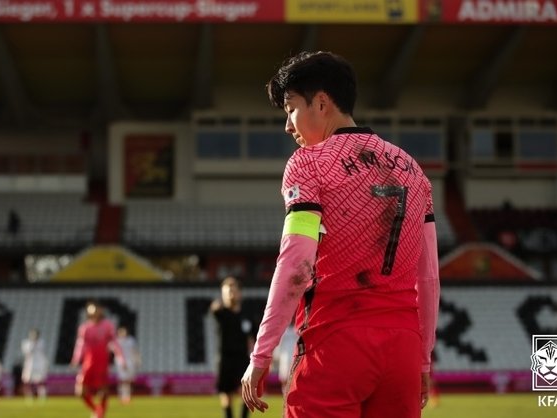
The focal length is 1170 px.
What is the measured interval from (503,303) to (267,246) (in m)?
8.54

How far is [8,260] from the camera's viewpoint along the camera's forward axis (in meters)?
41.2

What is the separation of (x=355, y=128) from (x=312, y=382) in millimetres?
986

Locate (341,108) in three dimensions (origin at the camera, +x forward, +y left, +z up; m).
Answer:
(4.38, -0.24, 0.38)

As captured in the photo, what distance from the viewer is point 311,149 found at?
4.27 m

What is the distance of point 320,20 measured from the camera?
34731mm

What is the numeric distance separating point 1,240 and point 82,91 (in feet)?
19.2

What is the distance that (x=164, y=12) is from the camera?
113 ft

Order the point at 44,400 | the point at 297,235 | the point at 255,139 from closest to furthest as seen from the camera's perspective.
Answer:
the point at 297,235, the point at 44,400, the point at 255,139

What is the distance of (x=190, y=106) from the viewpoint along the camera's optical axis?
4144cm

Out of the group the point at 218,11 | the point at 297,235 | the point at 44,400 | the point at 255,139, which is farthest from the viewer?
the point at 255,139

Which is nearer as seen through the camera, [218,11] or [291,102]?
[291,102]

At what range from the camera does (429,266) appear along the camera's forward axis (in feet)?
15.2

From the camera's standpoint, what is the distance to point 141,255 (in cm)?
3915

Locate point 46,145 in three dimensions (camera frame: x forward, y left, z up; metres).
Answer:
(43.02, 8.58, 2.35)

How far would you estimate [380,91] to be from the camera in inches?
1586

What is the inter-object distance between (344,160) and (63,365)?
90.8ft

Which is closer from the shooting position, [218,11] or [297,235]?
[297,235]

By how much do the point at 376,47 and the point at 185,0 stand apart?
6905 mm

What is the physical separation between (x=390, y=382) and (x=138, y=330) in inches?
1153

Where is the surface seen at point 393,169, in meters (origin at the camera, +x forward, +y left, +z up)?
(4.38, -0.43, 0.15)

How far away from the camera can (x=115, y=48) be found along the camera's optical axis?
1470 inches

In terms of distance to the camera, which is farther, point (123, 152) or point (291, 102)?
point (123, 152)
